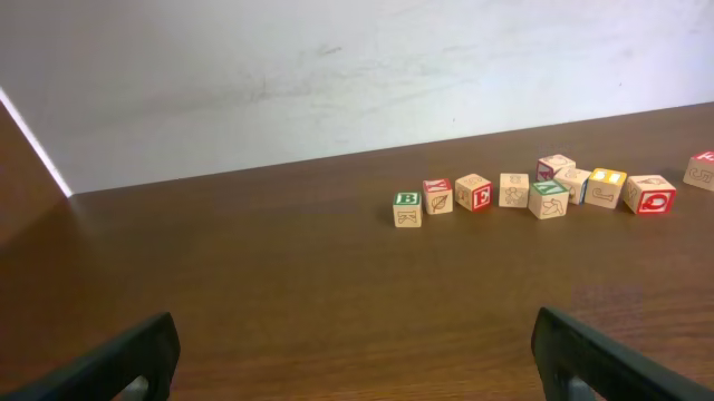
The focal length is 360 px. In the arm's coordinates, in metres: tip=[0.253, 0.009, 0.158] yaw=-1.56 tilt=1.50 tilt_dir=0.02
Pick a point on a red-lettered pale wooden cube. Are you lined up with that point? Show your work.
Red-lettered pale wooden cube: pixel (650, 193)
Where the gripper would land if lowered vertically: below the image
Gap right in the image ≈ 0.276 m
Gap up in the image ≈ 0.252 m
Image right, in the arm's axes = (cos(yaw), sin(yaw)) = (cos(-1.56), sin(-1.56)) = (0.011, -1.000)
Image up, in the arm's axes = (-sin(yaw), cos(yaw)) = (1.000, 0.011)
Move = gap right × image right + gap up × image up = 0.276 × (0.011, -1.000) + 0.252 × (1.000, 0.011) = (0.255, -0.273) m
Target = tip + move = (0.253, 0.009) + (0.255, -0.273) = (0.508, -0.264) m
Distance to move = √(0.255² + (-0.273)²) = 0.374 m
Lined up (within 0.02 m)? 0.374 ≥ 0.02, so no
